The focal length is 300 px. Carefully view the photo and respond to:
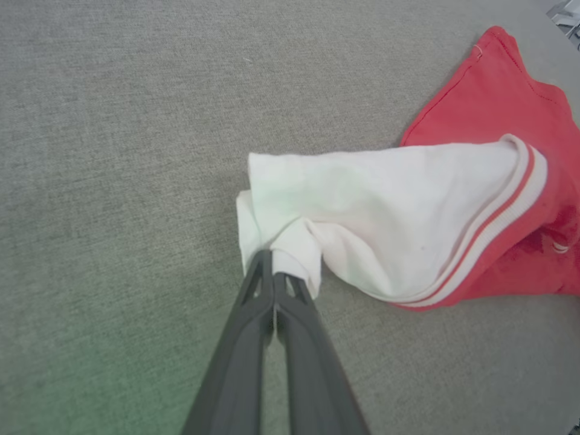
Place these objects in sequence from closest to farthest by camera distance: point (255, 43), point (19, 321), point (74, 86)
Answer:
point (19, 321) → point (74, 86) → point (255, 43)

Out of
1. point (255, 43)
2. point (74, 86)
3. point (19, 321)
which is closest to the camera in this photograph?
point (19, 321)

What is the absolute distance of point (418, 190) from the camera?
0.359 feet

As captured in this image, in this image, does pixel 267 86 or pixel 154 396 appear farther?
pixel 267 86

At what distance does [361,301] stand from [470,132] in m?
0.158

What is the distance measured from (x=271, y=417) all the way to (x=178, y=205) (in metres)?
0.094

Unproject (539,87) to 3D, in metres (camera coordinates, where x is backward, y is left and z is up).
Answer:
(-0.281, -0.237, 0.123)

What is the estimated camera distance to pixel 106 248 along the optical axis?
116 mm

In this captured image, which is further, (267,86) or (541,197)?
(267,86)

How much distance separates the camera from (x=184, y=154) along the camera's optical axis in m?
0.138

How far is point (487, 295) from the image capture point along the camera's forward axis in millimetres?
177

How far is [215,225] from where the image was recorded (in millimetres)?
132

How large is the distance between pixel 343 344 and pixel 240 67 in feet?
0.512

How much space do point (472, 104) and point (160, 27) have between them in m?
0.226

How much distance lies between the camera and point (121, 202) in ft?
0.404

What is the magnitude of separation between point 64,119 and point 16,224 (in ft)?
0.166

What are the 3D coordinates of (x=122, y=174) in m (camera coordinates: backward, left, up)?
(-0.127, 0.073, 0.019)

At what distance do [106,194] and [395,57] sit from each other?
216mm

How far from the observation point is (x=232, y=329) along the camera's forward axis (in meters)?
0.068

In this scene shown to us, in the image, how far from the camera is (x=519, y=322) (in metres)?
0.184

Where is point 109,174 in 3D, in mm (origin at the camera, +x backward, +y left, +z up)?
(-125, 78, 18)

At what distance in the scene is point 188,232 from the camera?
128 mm
